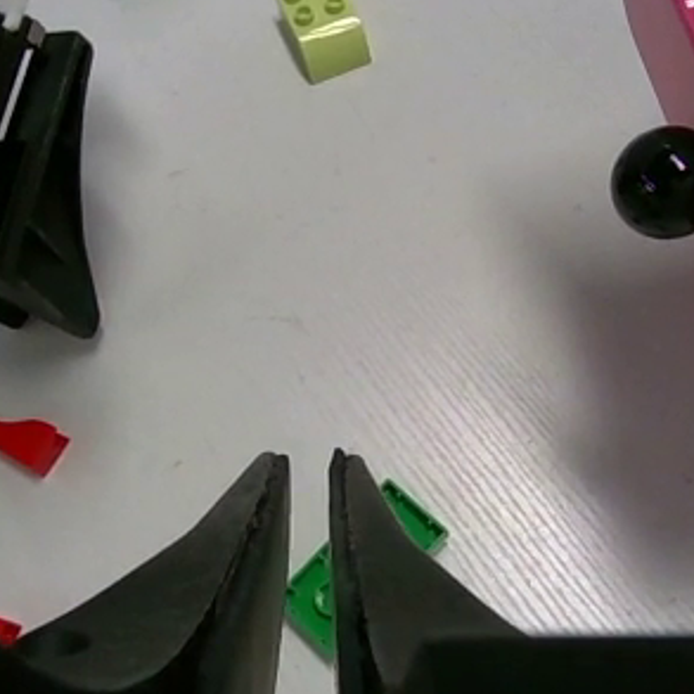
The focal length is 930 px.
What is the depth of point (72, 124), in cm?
35.6
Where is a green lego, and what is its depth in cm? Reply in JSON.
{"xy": [318, 15], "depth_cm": 44.7}
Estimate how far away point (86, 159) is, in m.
0.45
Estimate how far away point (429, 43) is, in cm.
45.7
